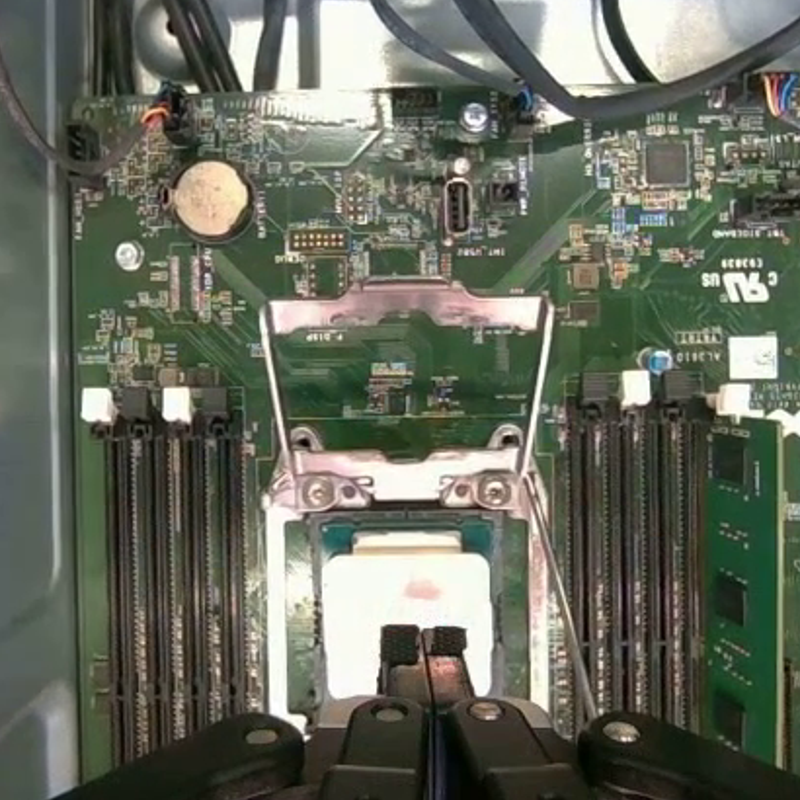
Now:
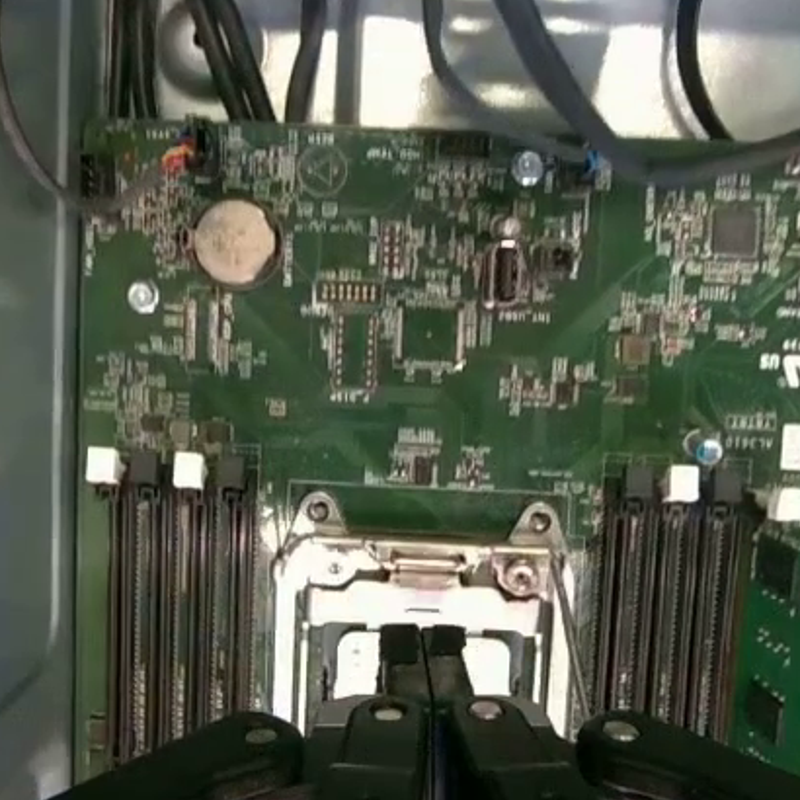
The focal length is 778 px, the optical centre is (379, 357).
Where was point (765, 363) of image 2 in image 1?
[707, 282]
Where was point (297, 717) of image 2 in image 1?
[291, 645]
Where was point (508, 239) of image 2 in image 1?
[459, 176]
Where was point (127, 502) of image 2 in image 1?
[122, 445]
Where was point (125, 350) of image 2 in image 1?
[115, 306]
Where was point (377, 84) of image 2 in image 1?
[334, 57]
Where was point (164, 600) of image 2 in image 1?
[160, 535]
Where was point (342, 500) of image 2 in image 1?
[323, 434]
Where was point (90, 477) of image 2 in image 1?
[85, 416]
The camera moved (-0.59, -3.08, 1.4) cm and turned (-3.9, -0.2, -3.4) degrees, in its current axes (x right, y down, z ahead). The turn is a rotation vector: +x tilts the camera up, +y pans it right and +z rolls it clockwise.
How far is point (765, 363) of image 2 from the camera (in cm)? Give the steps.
Match in image 1: (707, 282)
Lens distortion: small
Corrected for the turn = (707, 282) rotated by (3.9, 0.2, 3.4) degrees = (718, 248)
Shift in y = 248 - 363 = -115 px
Pixels from centre = 248 - 357 = -109 px
Depth = (focal length × move down - pixels from centre × move ahead) / shift = (778 × (-3.08) - (-109) × 1.4) / (-115) = (-2396.24 - (-152.6)) / (-115) = -2243.64 / (-115) = 19.5 cm
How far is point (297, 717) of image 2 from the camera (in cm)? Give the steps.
Match in image 1: (291, 645)
Lens distortion: small
Corrected for the turn = (291, 645) rotated by (3.9, 0.2, 3.4) degrees = (281, 581)
Shift in y = 581 - 717 = -136 px
Pixels from centre = 581 - 357 = 224 px
Depth = (focal length × move down - pixels from centre × move ahead) / shift = (778 × (-3.08) - 224 × 1.4) / (-136) = (-2396.24 - 313.6) / (-136) = -2709.84 / (-136) = 19.9 cm
